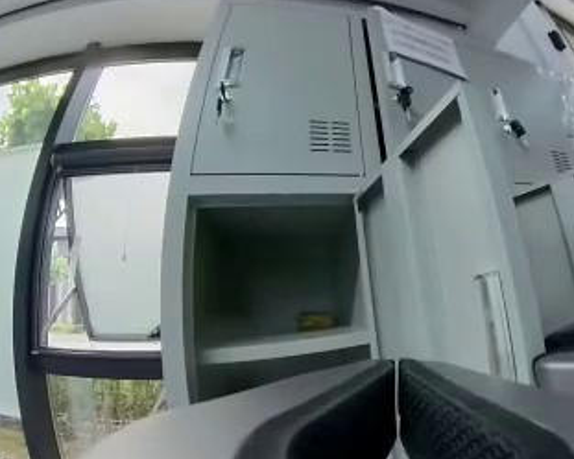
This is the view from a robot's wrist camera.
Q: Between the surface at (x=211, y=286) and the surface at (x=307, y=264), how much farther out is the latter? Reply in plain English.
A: 194 millimeters more distance.
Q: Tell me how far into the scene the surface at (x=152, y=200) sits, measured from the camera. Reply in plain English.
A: Close to 1309 millimeters.
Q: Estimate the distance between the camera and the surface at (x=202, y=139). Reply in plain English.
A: The depth is 444 millimeters.
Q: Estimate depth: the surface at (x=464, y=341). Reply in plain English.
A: Estimated at 188 millimeters.
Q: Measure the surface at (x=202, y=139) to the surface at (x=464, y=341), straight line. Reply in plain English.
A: Roughly 441 millimeters in a straight line.
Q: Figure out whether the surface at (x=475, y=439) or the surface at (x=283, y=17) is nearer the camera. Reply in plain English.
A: the surface at (x=475, y=439)
